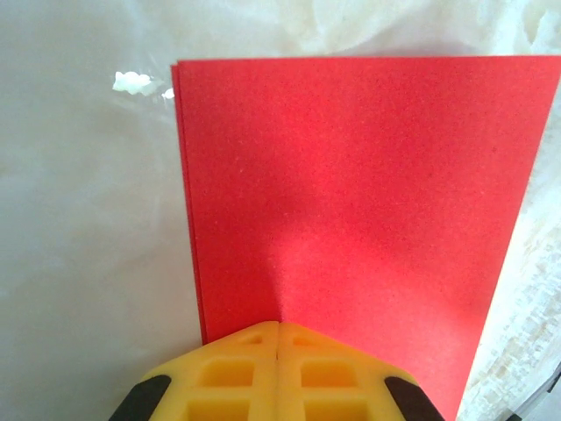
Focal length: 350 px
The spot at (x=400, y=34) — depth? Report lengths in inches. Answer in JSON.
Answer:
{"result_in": 3.0}
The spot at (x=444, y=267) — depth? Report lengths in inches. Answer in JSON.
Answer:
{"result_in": 4.9}
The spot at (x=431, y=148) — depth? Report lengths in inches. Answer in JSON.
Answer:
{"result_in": 3.7}
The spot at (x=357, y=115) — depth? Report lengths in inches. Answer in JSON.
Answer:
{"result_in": 3.0}
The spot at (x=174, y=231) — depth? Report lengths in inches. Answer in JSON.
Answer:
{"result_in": 2.6}
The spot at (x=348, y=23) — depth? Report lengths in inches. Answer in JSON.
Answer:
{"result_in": 2.7}
